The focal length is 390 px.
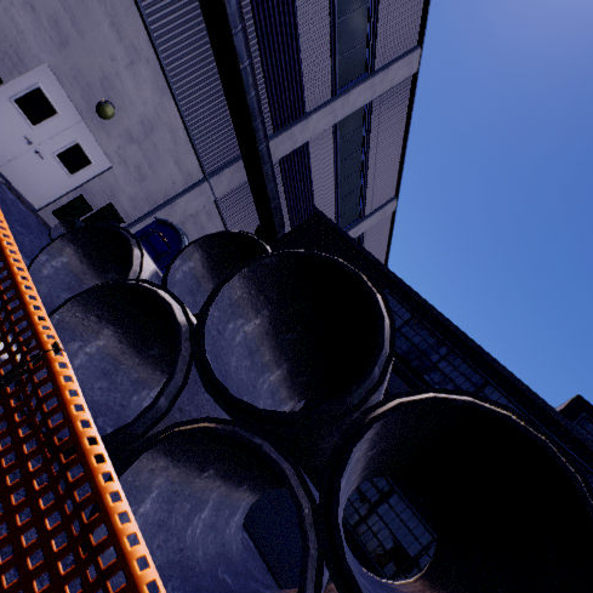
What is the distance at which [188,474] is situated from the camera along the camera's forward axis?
4.42m

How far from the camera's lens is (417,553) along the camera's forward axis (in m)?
8.84

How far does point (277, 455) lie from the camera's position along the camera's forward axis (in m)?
3.32

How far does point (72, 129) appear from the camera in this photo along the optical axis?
9935 millimetres

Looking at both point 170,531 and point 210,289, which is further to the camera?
point 210,289

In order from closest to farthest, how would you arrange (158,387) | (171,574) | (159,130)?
(171,574) → (158,387) → (159,130)

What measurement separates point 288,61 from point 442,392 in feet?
41.1

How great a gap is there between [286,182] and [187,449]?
14.1 meters

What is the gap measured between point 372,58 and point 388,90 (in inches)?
77.2

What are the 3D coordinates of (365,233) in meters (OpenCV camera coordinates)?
(3.99, -3.71, 23.62)

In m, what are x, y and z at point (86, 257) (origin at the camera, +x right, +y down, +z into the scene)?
(-3.79, -0.70, 6.71)

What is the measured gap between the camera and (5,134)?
9.04 metres

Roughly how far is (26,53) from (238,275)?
27.6 feet

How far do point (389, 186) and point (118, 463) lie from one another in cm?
2087

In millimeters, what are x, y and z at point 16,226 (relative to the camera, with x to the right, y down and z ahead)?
(-6100, -1527, 8011)

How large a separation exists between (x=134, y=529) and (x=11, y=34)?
1061cm

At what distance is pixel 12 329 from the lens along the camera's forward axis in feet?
6.96

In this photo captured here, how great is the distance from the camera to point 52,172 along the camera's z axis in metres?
10.3

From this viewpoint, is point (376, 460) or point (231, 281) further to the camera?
point (376, 460)

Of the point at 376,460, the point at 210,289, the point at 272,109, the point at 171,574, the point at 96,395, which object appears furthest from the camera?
the point at 272,109

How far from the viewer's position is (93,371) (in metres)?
5.15

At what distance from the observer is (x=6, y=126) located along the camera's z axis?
8971mm

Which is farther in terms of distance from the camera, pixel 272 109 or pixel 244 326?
pixel 272 109
